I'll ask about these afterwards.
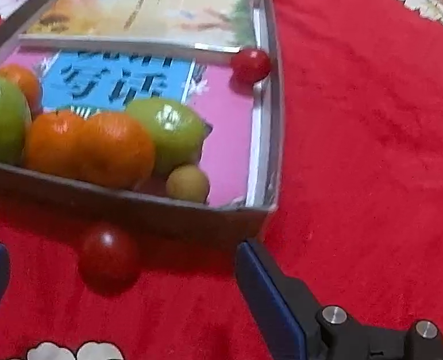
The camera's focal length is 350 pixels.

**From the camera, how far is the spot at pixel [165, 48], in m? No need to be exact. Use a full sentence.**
Seen from the camera, the spot at pixel [165, 48] lies at a depth of 0.26m.

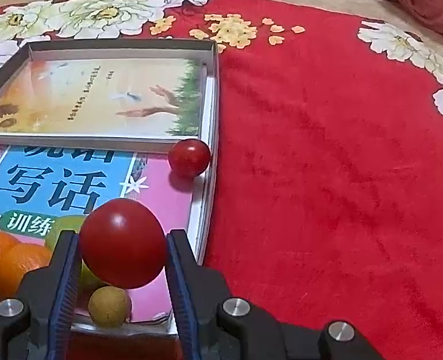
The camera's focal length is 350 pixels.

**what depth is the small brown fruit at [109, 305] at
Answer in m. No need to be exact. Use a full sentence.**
In this image, the depth of the small brown fruit at [109, 305] is roughly 0.16m.

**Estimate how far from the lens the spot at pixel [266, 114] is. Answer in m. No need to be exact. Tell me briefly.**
The spot at pixel [266, 114] sits 0.30m from the camera.

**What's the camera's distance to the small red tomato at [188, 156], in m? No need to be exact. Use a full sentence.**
Along the camera's viewing axis, the small red tomato at [188, 156] is 0.24m out.

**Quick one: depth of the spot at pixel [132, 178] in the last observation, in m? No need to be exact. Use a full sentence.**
Looking through the camera, the spot at pixel [132, 178] in the last observation is about 0.25m away.

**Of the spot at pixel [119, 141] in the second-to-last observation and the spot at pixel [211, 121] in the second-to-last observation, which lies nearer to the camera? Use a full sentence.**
Between the spot at pixel [119, 141] in the second-to-last observation and the spot at pixel [211, 121] in the second-to-last observation, the one that comes first in depth is the spot at pixel [119, 141] in the second-to-last observation.

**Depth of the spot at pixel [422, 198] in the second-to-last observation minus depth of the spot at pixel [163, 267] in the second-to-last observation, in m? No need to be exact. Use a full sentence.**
Taking the spot at pixel [163, 267] in the second-to-last observation as the reference, the spot at pixel [422, 198] in the second-to-last observation is farther away by 0.04m.

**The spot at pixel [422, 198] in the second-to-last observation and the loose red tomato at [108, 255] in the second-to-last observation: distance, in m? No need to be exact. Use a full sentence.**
Measured in 3D, the distance from the spot at pixel [422, 198] in the second-to-last observation to the loose red tomato at [108, 255] in the second-to-last observation is 0.19m.

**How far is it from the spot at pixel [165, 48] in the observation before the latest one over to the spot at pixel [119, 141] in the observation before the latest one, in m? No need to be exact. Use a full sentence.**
The actual distance between the spot at pixel [165, 48] in the observation before the latest one and the spot at pixel [119, 141] in the observation before the latest one is close to 0.15m.

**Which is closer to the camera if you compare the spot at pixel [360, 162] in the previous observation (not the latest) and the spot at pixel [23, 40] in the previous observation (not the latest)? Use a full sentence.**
Comparing how far the spot at pixel [360, 162] in the previous observation (not the latest) and the spot at pixel [23, 40] in the previous observation (not the latest) are from the camera, the nearer is the spot at pixel [360, 162] in the previous observation (not the latest).

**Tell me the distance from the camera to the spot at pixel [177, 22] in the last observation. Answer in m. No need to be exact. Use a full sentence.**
Along the camera's viewing axis, the spot at pixel [177, 22] in the last observation is 0.42m out.

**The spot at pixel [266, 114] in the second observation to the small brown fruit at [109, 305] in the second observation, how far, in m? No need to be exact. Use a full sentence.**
The vector from the spot at pixel [266, 114] in the second observation to the small brown fruit at [109, 305] in the second observation has a length of 0.21m.

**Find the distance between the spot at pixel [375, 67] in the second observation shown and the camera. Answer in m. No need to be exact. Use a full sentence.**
In camera coordinates, the spot at pixel [375, 67] in the second observation shown has a depth of 0.35m.

